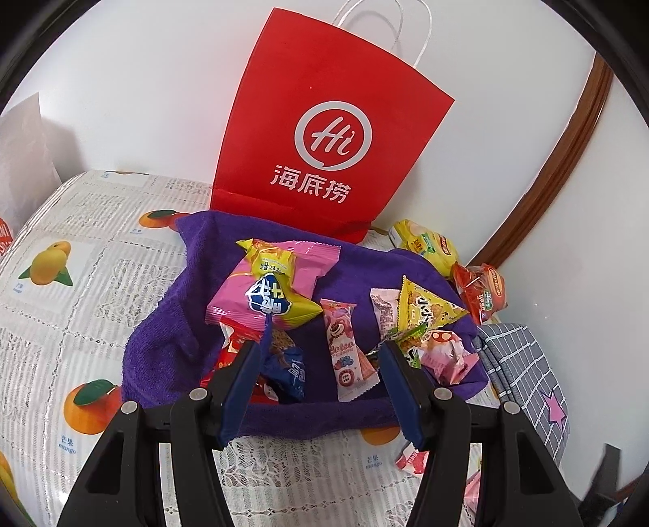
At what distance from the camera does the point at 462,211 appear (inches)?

The camera is 20 in from the point at 462,211.

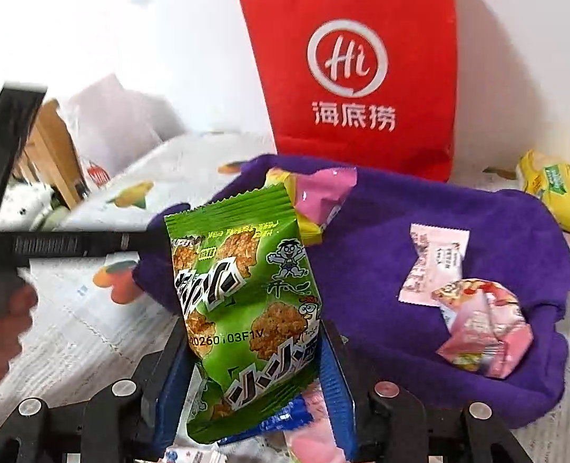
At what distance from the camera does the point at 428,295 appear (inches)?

The camera is 9 in from the point at 428,295.

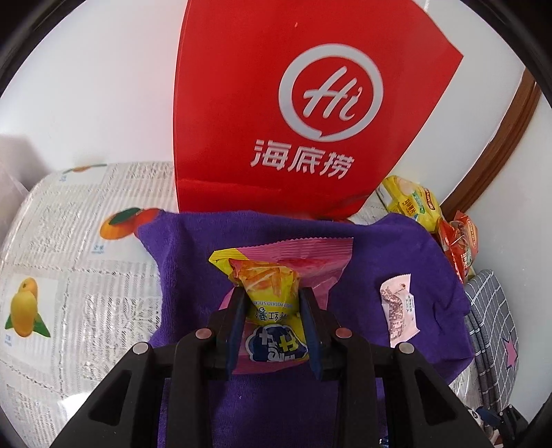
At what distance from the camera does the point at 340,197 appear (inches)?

The camera is 9 in from the point at 340,197.

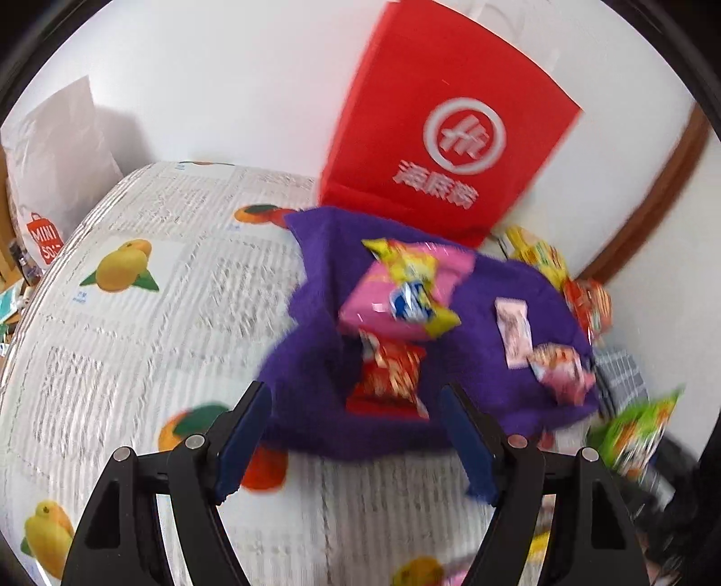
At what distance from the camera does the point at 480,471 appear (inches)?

The camera is 3 in from the point at 480,471.

